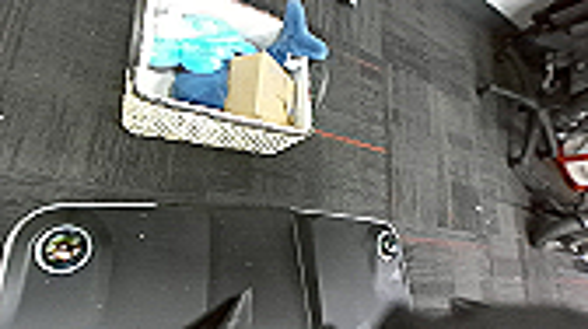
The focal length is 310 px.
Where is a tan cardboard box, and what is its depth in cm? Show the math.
Position in the image: (260, 85)
Edge pixels: (257, 118), (265, 55)
Apparent size = √((265 - 257)² + (118 - 55)²) = 64 px
Actual size ≈ 13.4 cm
Depth = focal length · actual size / apparent size = 310 · 13.4 / 64 = 64.9 cm
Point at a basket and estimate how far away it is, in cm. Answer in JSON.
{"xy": [211, 85], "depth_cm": 64.7}
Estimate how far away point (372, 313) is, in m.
0.576
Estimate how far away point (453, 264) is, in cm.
120.3
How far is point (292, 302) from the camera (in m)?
0.533
